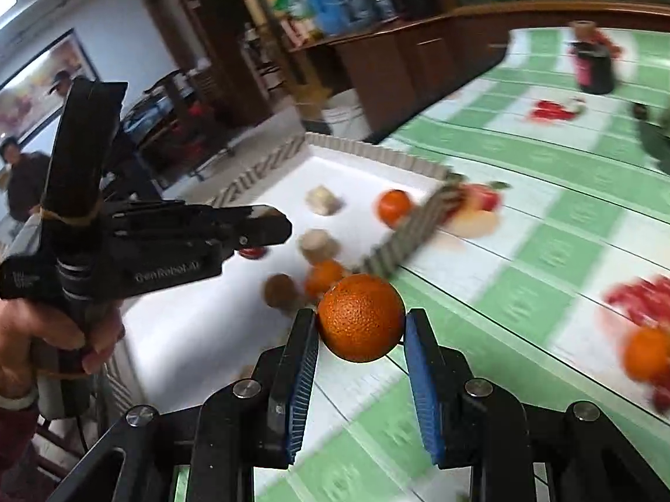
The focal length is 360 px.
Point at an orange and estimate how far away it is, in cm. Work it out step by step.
Pixel: (360, 318)
Endpoints: (327, 347), (395, 289)
Size in the image = sqrt((395 - 327)**2 + (347 - 289)**2) = 89 px
Real size ~ 3.0 cm
Distance from the camera = focal length * real size / size in the image = 360 * 3.0 / 89 = 12.1 cm
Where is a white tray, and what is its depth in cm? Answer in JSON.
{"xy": [212, 311], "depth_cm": 30.4}
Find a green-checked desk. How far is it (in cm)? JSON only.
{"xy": [538, 246], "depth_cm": 23.4}
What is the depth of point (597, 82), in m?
0.345
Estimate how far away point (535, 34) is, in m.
0.478
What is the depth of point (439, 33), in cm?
127.2
